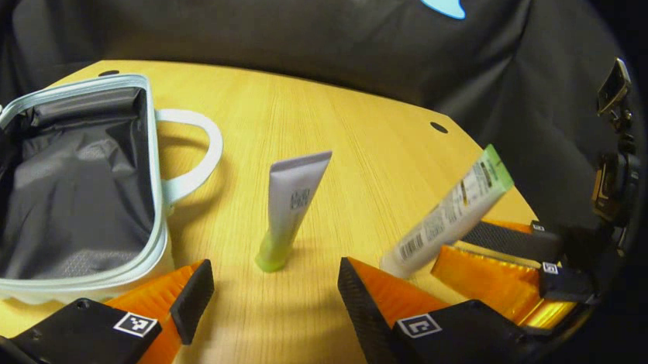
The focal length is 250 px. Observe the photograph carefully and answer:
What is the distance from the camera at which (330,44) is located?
508mm

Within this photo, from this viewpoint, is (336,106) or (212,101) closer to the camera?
(212,101)

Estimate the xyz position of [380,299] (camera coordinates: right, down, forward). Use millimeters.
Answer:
(28, 61, 101)

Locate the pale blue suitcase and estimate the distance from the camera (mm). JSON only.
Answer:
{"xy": [155, 191], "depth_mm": 137}

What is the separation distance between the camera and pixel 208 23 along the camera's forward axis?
419 mm

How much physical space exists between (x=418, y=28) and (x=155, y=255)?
0.71m

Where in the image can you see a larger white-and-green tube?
[449, 214]

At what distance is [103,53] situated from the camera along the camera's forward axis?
0.40 metres

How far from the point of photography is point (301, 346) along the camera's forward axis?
0.15 m

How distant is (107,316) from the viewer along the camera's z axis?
5.0 cm

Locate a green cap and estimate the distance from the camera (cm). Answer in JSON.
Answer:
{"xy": [273, 255], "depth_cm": 17.3}

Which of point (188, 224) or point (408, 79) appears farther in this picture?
point (408, 79)

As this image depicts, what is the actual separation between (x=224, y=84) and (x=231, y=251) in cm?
40.5

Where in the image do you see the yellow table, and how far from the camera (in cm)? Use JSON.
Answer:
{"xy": [325, 114], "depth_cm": 45.1}

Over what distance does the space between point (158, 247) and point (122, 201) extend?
10.0cm

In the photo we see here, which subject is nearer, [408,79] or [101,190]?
[101,190]

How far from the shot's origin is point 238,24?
1.433ft

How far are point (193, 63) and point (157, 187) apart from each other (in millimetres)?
545

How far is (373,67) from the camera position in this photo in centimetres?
56.5

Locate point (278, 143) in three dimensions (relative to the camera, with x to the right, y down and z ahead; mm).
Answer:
(-62, -60, 334)

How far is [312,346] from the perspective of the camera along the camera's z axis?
15.3 cm
